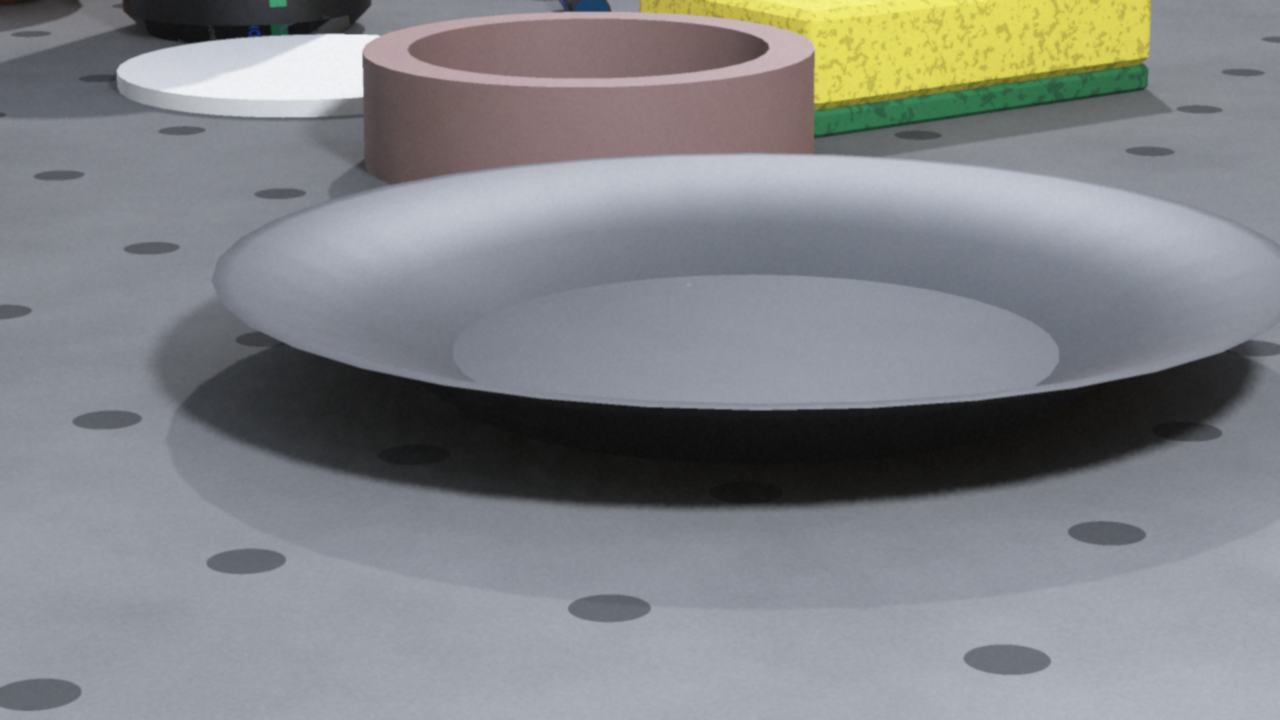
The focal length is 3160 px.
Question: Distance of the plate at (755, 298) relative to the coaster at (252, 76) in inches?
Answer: 9.6

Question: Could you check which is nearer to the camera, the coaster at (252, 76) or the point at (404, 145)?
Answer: point at (404, 145)

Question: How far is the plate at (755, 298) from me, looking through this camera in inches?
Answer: 21.1

